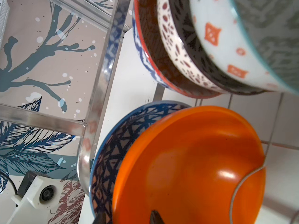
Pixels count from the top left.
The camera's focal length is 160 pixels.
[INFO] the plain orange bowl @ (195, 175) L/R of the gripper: right
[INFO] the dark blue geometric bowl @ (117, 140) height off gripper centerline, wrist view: up 29 millimetres
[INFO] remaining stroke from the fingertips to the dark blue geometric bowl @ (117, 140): 36 millimetres
